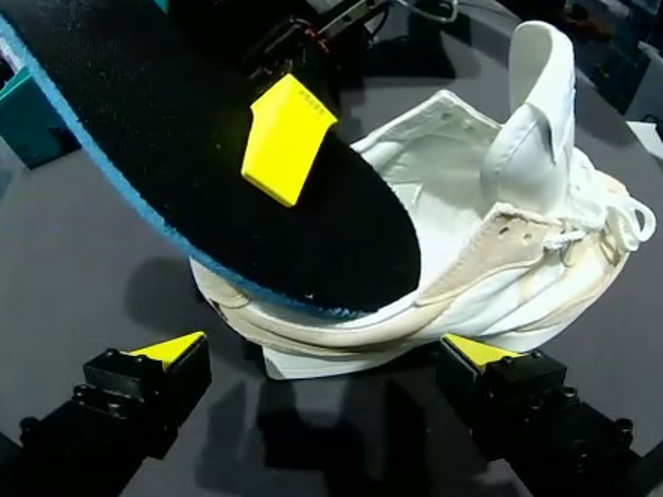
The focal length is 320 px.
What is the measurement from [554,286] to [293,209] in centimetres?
13.8

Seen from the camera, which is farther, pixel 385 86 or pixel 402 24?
pixel 402 24

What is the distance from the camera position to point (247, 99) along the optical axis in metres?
0.101

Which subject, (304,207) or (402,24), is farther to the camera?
(402,24)

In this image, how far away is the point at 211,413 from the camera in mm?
175

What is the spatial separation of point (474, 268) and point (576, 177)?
0.286ft

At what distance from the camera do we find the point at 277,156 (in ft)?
0.306

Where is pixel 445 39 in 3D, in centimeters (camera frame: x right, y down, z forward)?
(16.4, -29.5, 36.1)

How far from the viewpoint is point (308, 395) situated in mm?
178

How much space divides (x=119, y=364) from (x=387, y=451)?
0.152 meters

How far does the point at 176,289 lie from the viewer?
21.9cm

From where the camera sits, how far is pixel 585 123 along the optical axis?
26.3cm

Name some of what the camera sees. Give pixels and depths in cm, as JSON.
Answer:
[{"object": "sneaker", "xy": [499, 243], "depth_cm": 10.0}]

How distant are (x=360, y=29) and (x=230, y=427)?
24.0cm

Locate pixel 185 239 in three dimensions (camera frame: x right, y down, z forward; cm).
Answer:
(-3.3, -0.2, 6.7)

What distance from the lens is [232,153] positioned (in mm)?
87

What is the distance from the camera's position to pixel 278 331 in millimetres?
117

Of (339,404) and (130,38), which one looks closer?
(130,38)
